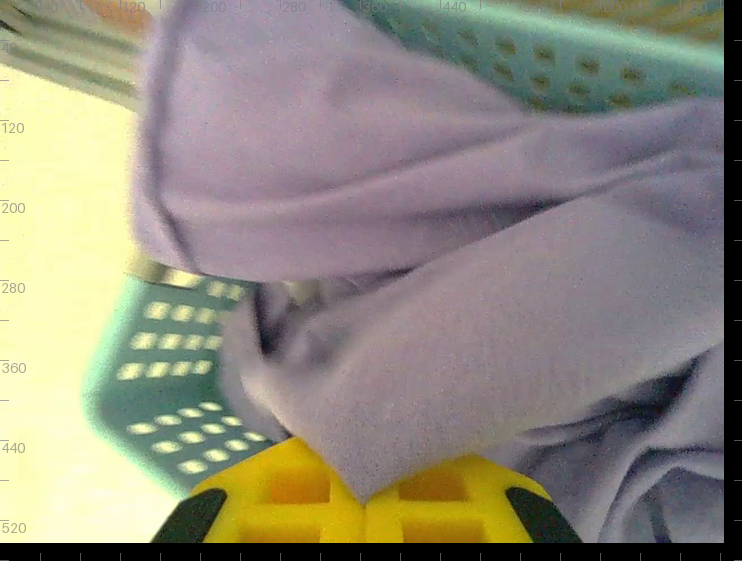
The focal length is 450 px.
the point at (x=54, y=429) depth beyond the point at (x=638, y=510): 12 centimetres.
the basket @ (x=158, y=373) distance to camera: 21 centimetres.
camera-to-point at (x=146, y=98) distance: 16 centimetres.
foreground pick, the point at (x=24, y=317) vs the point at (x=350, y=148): The point at (x=350, y=148).
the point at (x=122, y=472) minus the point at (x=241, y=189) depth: 11 centimetres.
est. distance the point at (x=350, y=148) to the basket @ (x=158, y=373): 14 centimetres.
